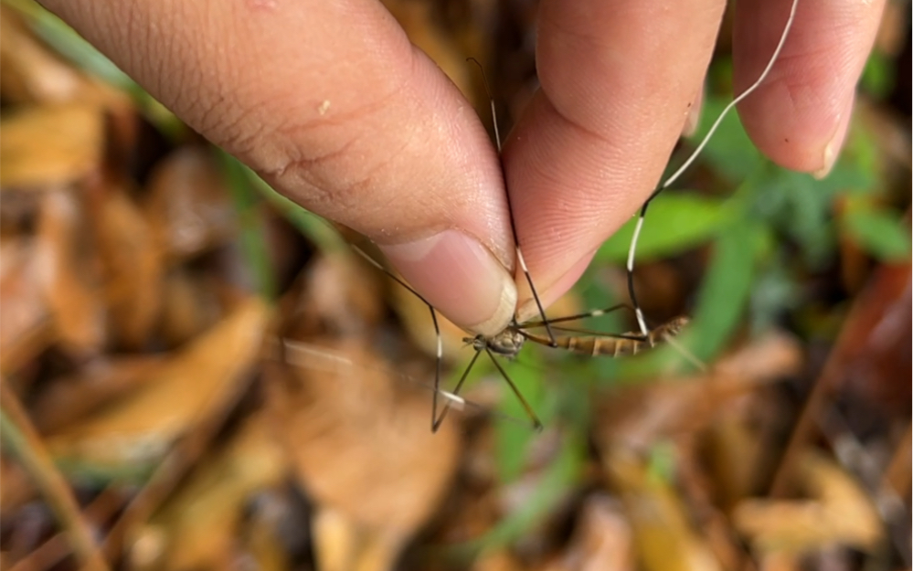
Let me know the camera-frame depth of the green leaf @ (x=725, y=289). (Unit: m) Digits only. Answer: 0.203
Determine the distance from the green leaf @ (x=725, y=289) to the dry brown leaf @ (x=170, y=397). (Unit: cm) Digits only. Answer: 10.7
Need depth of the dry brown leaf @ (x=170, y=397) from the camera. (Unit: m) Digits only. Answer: 0.198
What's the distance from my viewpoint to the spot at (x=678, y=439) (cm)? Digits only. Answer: 22.3
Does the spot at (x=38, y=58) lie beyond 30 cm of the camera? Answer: nope
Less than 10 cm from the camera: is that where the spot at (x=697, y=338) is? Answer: nope
